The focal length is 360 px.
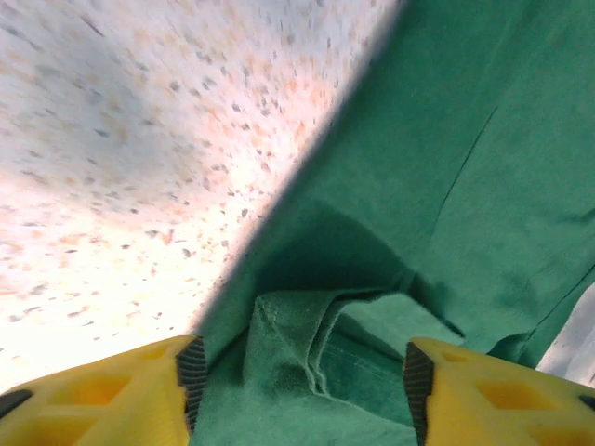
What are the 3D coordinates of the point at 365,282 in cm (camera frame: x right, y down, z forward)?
(3.3, 2.9, 17.4)

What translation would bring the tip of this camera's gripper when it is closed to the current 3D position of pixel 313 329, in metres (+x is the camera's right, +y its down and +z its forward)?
(0.005, 0.004, 0.035)

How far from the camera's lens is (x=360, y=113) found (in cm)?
14.6

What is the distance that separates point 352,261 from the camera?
16.7 centimetres

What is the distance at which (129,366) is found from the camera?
7.3 centimetres

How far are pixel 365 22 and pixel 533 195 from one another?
155 millimetres

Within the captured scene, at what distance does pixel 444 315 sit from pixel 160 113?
0.615 ft

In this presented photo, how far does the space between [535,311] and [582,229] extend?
6.9 centimetres

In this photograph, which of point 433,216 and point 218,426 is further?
point 433,216

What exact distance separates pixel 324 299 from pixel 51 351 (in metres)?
0.097

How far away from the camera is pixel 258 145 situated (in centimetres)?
13.3

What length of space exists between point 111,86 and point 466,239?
0.189m

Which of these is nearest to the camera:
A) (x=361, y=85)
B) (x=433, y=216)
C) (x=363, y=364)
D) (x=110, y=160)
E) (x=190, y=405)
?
(x=190, y=405)

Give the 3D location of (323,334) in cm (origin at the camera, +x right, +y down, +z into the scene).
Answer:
(0.9, 4.0, 12.9)

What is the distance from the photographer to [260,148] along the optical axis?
0.437ft

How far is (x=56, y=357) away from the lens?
0.124 m

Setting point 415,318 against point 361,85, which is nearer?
point 361,85

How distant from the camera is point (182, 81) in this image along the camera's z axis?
114mm

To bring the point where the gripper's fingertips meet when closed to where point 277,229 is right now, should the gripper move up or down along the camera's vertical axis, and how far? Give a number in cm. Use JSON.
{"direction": "up", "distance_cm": 3.2}

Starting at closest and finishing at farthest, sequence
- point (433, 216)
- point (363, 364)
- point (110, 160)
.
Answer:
1. point (110, 160)
2. point (363, 364)
3. point (433, 216)

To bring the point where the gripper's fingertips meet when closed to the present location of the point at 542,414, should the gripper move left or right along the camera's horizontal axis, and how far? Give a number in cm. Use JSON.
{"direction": "right", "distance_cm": 3.7}

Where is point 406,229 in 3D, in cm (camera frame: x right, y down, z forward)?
(5.4, 0.3, 17.7)

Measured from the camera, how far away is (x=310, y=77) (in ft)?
0.437

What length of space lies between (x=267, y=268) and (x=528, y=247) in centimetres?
19.0

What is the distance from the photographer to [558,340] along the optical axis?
331 mm

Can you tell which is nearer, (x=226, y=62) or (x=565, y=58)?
(x=226, y=62)

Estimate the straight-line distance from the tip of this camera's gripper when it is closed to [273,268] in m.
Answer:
0.061
